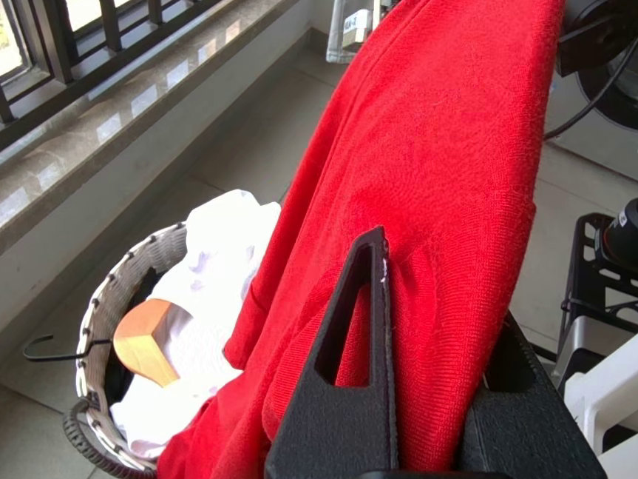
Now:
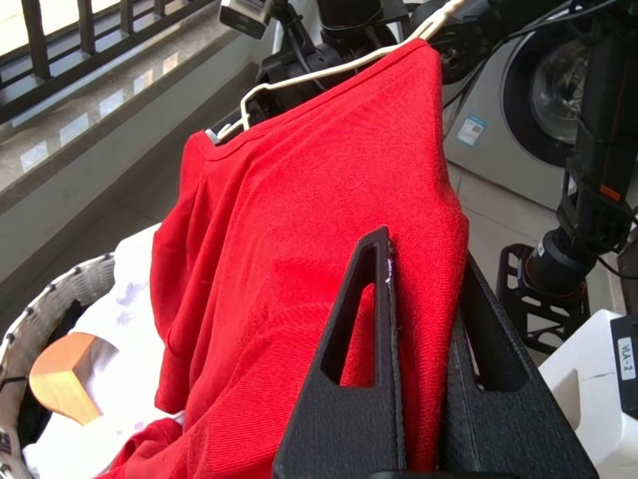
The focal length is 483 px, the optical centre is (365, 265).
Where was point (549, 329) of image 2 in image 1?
[628, 305]
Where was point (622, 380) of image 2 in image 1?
out of view
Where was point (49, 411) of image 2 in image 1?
[131, 373]
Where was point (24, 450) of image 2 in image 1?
[111, 408]
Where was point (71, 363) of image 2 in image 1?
[150, 328]
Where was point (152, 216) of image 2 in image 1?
[219, 186]
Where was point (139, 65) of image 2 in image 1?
[203, 34]
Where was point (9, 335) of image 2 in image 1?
[94, 299]
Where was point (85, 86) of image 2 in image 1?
[153, 57]
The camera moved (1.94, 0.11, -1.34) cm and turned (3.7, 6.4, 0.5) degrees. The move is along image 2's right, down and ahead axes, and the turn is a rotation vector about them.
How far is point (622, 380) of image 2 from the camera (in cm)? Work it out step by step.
Match in image 1: out of view, so can't triangulate
Depth: about 36.8 cm
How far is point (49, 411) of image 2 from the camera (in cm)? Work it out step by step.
Match in image 1: (131, 373)
Lens distortion: small
With the camera's turn undone = (131, 373) rotated by (-3.7, -6.4, -0.5) degrees = (56, 417)
Shift in x = 56 - 49 = 7 px, too small to triangulate
Depth: about 58.1 cm
